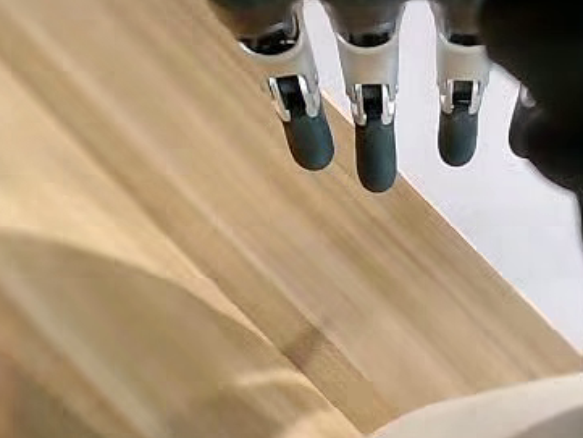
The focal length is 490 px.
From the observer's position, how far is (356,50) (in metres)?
0.117

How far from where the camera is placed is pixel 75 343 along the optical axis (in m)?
0.066

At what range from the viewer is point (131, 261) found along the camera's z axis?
9.9 cm

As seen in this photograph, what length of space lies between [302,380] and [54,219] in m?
0.068

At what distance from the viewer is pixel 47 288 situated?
0.232 feet

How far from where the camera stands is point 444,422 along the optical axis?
0.289 ft

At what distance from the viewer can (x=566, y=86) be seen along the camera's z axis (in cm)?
4.7

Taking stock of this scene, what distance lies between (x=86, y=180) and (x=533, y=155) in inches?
4.20

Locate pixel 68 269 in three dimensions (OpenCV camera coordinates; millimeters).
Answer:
(-31, 8, 77)

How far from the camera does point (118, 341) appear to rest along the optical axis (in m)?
0.071

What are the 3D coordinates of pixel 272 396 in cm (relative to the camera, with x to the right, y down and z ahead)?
(-0.4, 3.4, 9.2)

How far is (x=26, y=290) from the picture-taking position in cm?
6.7

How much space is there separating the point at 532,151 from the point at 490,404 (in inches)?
1.94

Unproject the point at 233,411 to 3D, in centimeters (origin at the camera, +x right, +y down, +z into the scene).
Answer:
(-0.9, 3.0, 7.7)

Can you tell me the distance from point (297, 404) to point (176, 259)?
52mm

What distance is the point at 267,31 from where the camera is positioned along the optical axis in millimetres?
101
